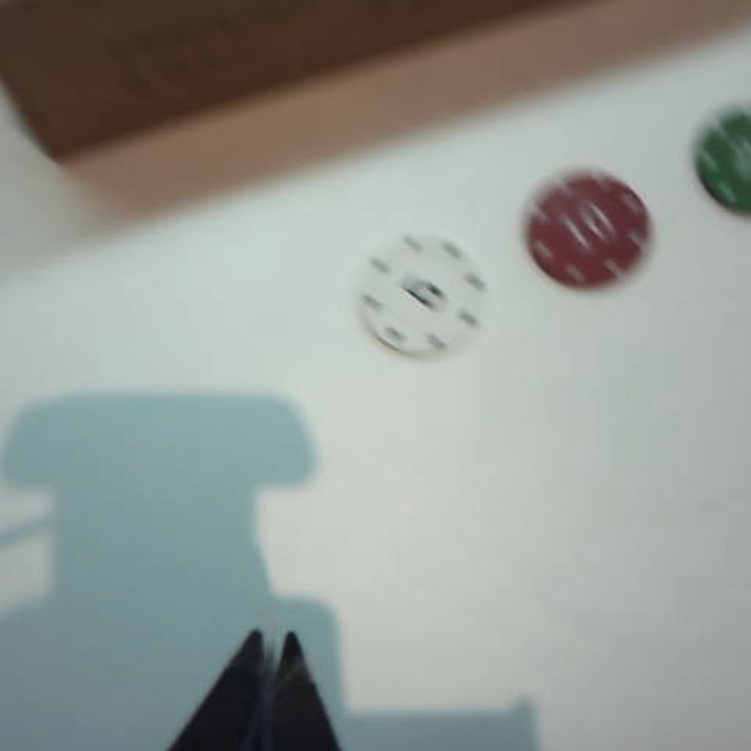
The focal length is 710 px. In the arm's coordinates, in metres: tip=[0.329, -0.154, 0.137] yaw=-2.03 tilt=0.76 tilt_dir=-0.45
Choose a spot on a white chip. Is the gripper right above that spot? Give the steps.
White chip: pixel (420, 291)
Spot straight below the gripper: (304, 607)
Gap right in the image ≈ 0.031 m
Gap up in the image ≈ 0.095 m
Image right, in the arm's axes = (cos(yaw), sin(yaw)) = (cos(-2.03), sin(-2.03)) = (-0.443, -0.896)
Image up, in the arm's axes = (-sin(yaw), cos(yaw)) = (0.896, -0.443)
Move = gap right * image right + gap up * image up = 0.031 * (-0.443, -0.896) + 0.095 * (0.896, -0.443) = (0.071, -0.070) m
Goal = tip + move = (0.329, -0.154) + (0.071, -0.070) = (0.400, -0.224) m
Distance to move = sqrt(0.071^2 + (-0.070)^2) = 0.100 m
Lined up (within 0.02 m)? 0.100 >= 0.02, so no
